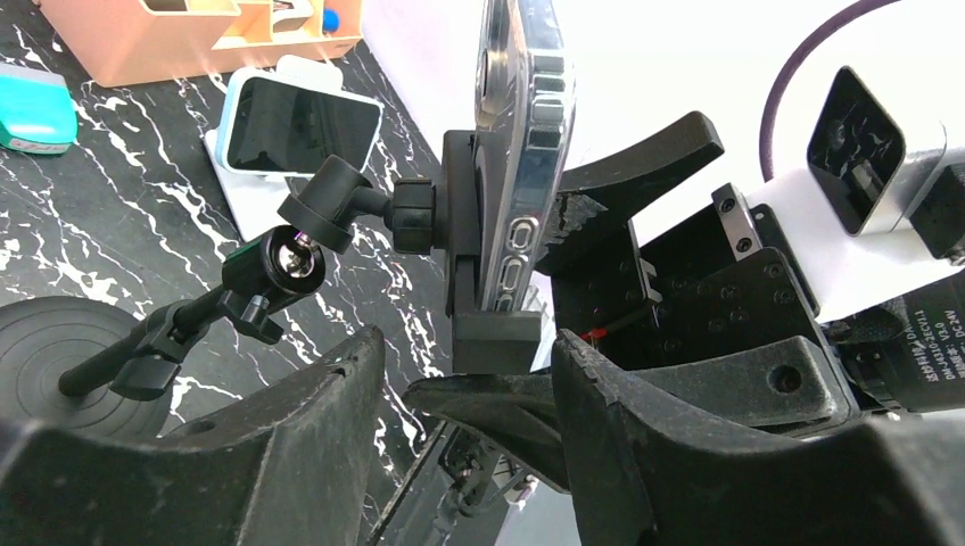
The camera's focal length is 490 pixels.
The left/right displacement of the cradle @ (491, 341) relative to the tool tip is 0.3 in right.
